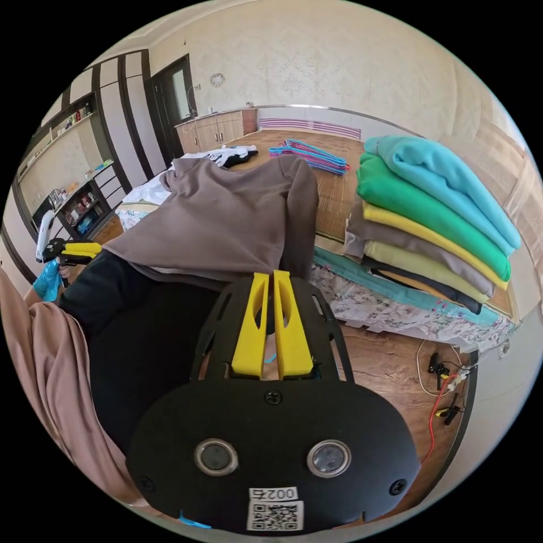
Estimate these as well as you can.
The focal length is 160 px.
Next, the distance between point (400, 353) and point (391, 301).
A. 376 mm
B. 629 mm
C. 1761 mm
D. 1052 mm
B
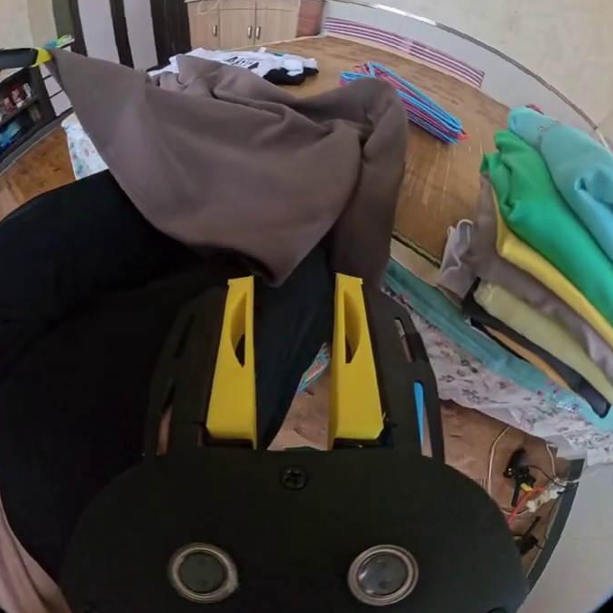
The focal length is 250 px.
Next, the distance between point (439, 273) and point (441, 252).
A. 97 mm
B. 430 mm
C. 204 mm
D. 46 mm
D
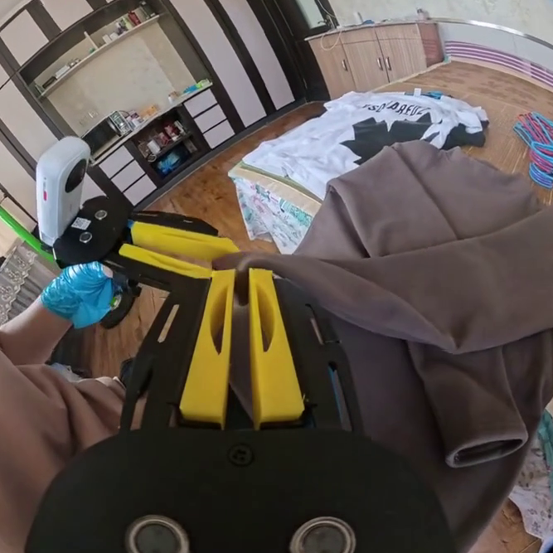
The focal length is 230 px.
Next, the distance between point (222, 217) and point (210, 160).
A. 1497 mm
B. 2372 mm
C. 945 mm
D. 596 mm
A
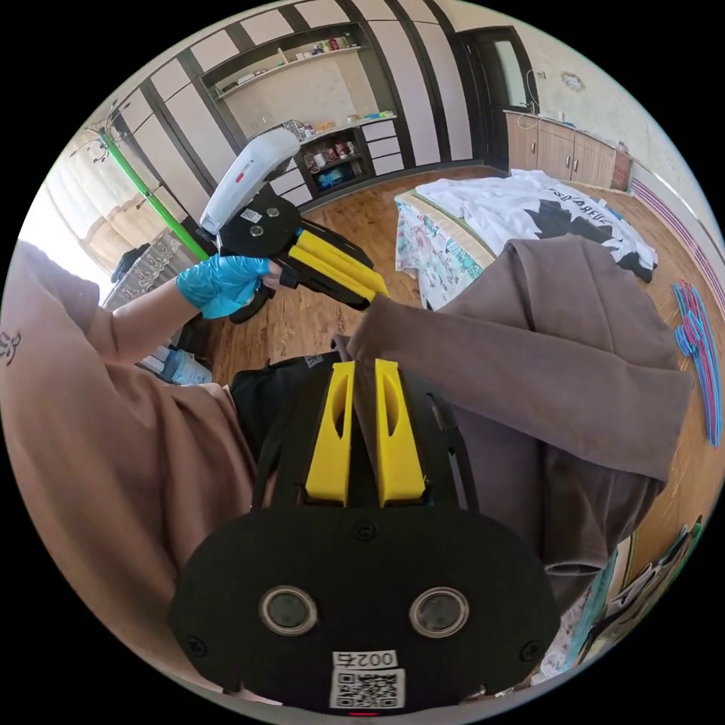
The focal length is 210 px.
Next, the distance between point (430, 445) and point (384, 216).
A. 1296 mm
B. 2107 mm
B
